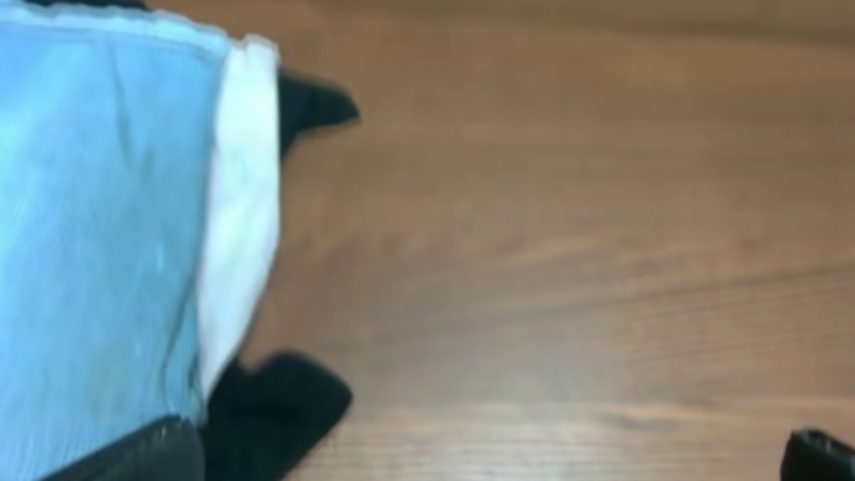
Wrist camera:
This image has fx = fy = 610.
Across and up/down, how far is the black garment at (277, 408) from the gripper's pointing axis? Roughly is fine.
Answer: Shift 4 inches left and 6 inches down.
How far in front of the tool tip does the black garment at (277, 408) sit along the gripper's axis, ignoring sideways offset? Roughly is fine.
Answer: 7 inches along the approach axis.
